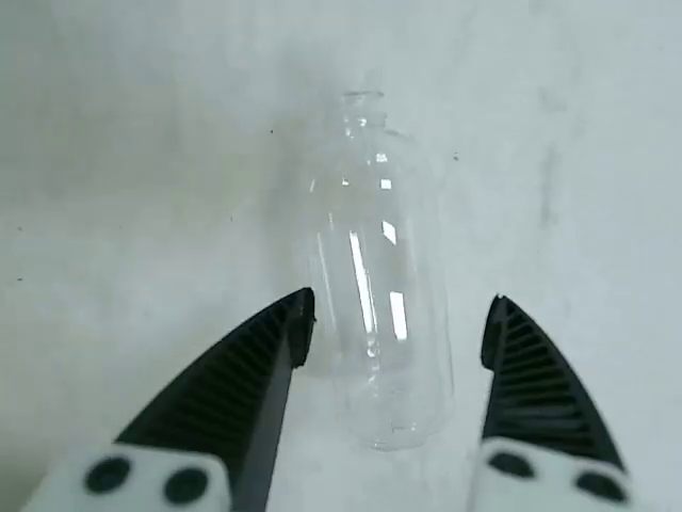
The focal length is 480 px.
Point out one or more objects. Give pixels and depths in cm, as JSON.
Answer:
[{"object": "table", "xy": [554, 213], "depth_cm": 18.1}]

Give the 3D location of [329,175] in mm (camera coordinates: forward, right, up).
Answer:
(169, -7, 29)

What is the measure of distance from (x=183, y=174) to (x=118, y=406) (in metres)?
0.09

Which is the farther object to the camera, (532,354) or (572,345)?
(572,345)

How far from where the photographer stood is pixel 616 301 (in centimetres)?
19.2

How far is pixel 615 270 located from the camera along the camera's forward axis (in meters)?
0.19

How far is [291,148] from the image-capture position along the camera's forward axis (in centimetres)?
16.6

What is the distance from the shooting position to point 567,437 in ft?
0.28

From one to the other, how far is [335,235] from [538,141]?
0.266 ft

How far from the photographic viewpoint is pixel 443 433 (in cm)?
19.8

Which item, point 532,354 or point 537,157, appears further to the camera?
point 537,157

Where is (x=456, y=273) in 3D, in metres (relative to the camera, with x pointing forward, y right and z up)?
(0.183, 0.041, -0.007)

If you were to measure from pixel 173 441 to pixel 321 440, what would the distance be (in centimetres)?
12.0

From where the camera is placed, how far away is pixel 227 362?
104 millimetres

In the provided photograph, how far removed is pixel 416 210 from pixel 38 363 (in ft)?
0.48

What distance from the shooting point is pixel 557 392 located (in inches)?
3.76

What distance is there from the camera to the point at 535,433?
0.09 meters
